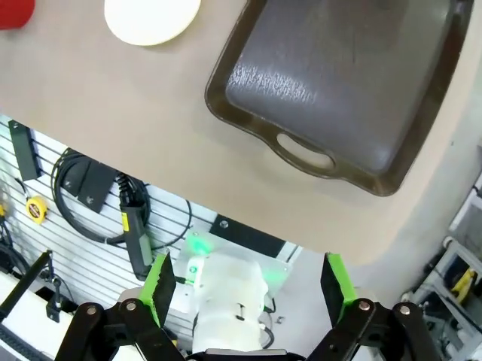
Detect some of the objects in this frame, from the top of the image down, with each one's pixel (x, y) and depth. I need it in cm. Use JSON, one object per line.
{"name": "white round plate", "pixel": [144, 22], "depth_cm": 24.6}
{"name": "brown rectangular tray", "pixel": [336, 94], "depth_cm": 31.8}
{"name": "yellow tape measure", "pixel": [36, 207], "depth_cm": 52.8}
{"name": "gray metal cart", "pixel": [465, 242], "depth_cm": 137.3}

